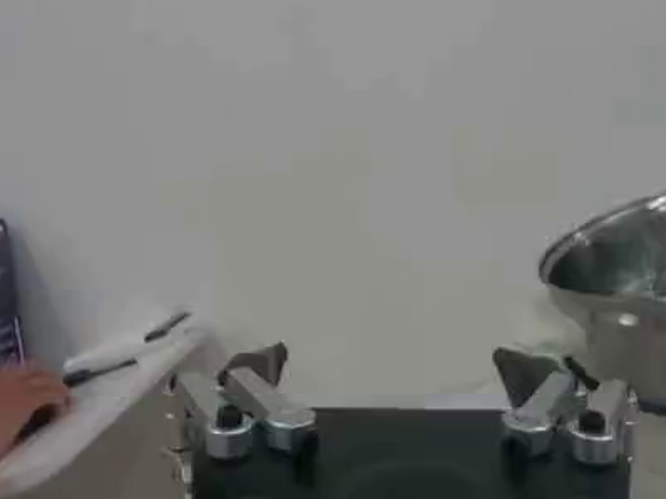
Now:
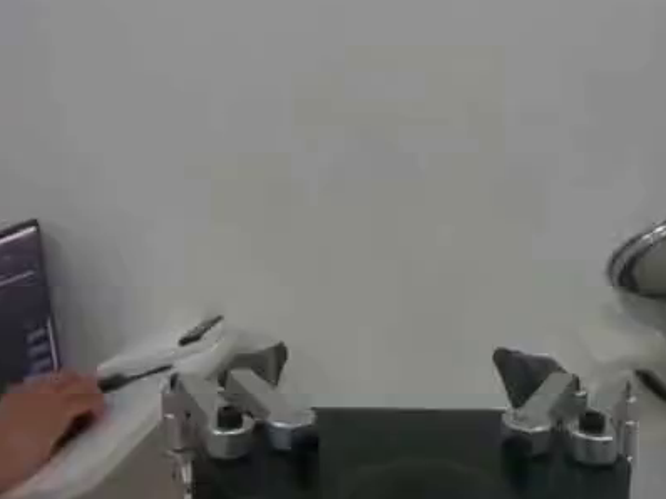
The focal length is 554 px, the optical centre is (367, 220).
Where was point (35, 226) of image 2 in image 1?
[2, 225]
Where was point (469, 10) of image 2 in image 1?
[424, 17]
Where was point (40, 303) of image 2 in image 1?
[8, 301]
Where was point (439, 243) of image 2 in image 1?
[397, 241]
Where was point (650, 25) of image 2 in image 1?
[594, 34]
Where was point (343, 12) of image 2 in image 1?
[305, 17]
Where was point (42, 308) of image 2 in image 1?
[9, 306]
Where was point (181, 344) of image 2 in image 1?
[147, 340]
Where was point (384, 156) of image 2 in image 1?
[344, 157]
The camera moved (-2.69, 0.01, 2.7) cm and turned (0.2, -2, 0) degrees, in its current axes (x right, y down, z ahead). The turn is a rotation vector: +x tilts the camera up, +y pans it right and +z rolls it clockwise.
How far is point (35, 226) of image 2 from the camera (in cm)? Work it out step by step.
Match in image 1: (2, 225)
Lens distortion: small
Corrected for the turn = (2, 225) rotated by (-0.2, 2, 0) degrees = (29, 227)
Disparity in x = 29 - 35 = -6 px, too small to triangulate
Estimated depth: about 82.3 cm
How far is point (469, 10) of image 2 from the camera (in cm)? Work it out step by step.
Match in image 1: (424, 17)
Lens distortion: small
Corrected for the turn = (424, 17) rotated by (-0.2, 2, 0) degrees = (444, 18)
Disparity in x = 444 - 469 = -25 px
Pixels from centre = 444 - 367 = 77 px
Depth = (focal length * move right - pixels from centre * move ahead) / disparity = (554 * (-2.69) - 77 * 2.7) / (-25) = (-1490.26 - 207.9) / (-25) = -1698.16 / (-25) = 67.9 cm
